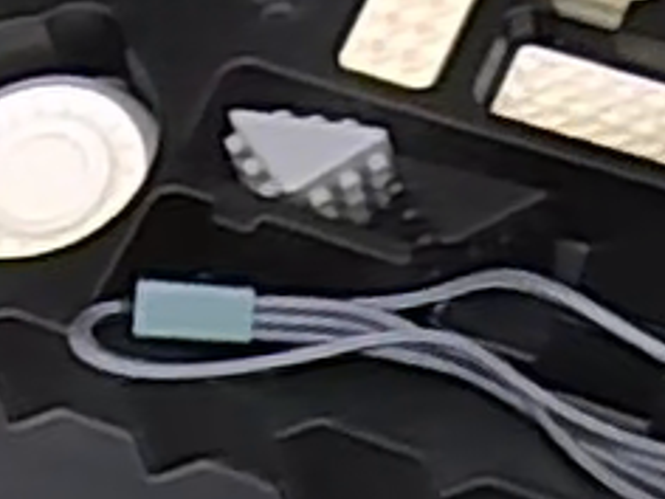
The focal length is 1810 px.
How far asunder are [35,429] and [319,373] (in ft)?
0.25

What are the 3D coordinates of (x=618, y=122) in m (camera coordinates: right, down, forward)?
(0.067, -0.030, 0.423)

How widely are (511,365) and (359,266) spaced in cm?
4.1

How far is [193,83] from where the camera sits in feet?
1.43

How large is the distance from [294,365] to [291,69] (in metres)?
0.07

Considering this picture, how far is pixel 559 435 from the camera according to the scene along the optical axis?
0.40 metres

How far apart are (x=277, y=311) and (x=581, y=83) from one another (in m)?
0.09

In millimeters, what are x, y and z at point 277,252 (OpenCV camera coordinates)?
(-12, 1, 410)

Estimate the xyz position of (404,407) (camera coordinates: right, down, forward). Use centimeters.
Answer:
(1.6, 3.5, 40.4)

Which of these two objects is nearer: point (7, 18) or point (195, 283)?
point (195, 283)

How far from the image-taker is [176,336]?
403 mm

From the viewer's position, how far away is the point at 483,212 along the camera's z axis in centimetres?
40.8

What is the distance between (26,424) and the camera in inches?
17.31

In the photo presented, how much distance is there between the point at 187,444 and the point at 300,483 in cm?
3.0

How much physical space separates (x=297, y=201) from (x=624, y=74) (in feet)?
0.28

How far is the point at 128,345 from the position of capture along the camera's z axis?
0.40 m

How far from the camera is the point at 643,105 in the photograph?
0.42 metres

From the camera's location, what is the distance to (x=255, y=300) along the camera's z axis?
408 millimetres

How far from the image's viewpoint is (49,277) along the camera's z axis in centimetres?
41.2
